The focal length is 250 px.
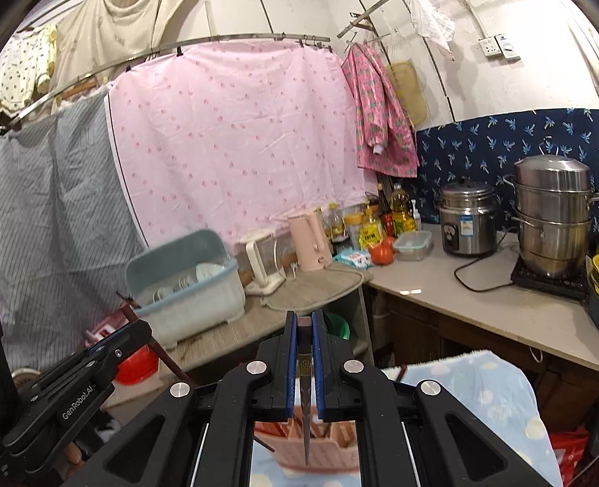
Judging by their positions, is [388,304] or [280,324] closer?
[280,324]

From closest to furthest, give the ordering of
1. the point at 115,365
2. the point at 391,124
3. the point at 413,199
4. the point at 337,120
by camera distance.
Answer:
1. the point at 115,365
2. the point at 391,124
3. the point at 337,120
4. the point at 413,199

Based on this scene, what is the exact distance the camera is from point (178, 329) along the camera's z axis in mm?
701

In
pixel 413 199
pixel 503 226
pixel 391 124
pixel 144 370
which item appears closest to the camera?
pixel 144 370

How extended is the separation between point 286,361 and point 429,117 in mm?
1382

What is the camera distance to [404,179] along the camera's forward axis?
1282mm

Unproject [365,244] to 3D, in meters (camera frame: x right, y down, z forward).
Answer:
(0.297, 0.001, 1.087)

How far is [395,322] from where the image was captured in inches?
39.14

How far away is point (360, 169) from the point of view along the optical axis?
1267 mm

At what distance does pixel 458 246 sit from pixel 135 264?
1173 mm

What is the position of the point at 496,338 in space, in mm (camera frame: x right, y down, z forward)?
(548, 254, 491)

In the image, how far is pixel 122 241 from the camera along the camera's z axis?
0.799 meters

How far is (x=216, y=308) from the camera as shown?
0.752m

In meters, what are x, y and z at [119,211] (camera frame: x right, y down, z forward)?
(-0.702, -0.137, 0.779)

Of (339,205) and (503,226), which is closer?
(503,226)

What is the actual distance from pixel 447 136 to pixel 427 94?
29.1 centimetres

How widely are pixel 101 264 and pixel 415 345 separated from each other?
4.420 feet

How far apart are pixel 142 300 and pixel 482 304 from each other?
1.116 meters

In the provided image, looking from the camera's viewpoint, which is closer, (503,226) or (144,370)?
(144,370)

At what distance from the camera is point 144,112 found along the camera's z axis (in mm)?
749

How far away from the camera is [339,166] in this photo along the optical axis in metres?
1.247

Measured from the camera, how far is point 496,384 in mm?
303

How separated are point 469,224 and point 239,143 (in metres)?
0.953
